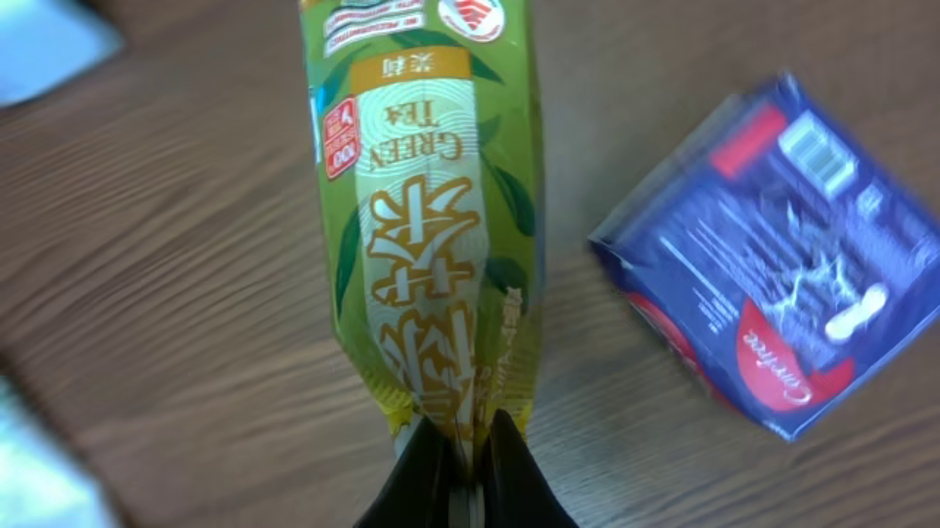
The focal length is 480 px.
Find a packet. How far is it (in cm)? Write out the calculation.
Pixel: (765, 247)
Edges: (676, 153), (881, 366)
Apparent size = √((881 - 676)² + (366 - 153)²) = 296 px
Actual size ≈ 14.1 cm
Distance from the camera = focal length · actual size / apparent size = 480 · 14.1 / 296 = 22.9 cm
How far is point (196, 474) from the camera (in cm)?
30.7
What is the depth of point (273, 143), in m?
0.292
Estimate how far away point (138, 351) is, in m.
0.306
